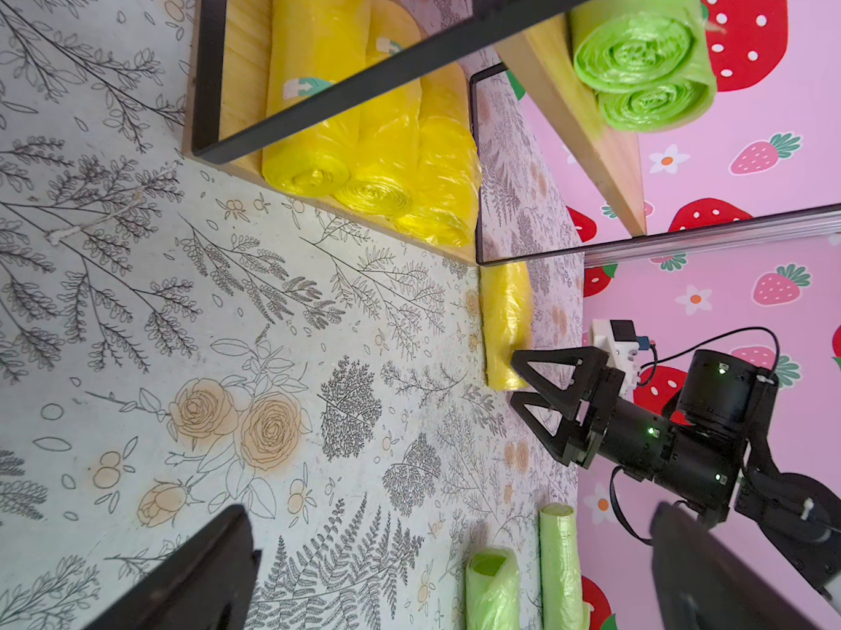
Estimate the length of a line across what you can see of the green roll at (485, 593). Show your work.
Real size ~ 4.6 cm
Edges: (466, 594), (518, 593)
Apparent size = sqrt((518 - 466)**2 + (594 - 593)**2) = 52 px
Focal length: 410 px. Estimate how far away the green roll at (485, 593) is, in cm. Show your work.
Distance = focal length * real size / apparent size = 410 * 4.6 / 52 = 36.3 cm
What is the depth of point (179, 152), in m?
0.203
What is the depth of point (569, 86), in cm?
17.1
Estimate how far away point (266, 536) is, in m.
0.218
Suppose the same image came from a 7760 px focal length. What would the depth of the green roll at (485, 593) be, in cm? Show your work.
Distance = focal length * real size / apparent size = 7760 * 4.6 / 52 = 686.5 cm
